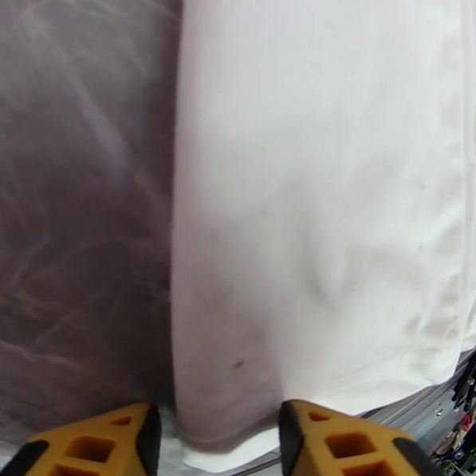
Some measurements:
What is the up/down distance the TCP must travel in the tool frame to align with the white garment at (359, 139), in cm? Roughly is fine. Tell me briefly.
About 7 centimeters up.
lateral offset of the white garment from the gripper fingers, in cm? Roughly is fine. Tell me briefly.
Estimate: 3 centimeters to the right.
how far do the fingers have to go forward to get to the white garment
I need it in cm. Roughly is fine. Answer in a sentence.
That'd be 2 centimeters.
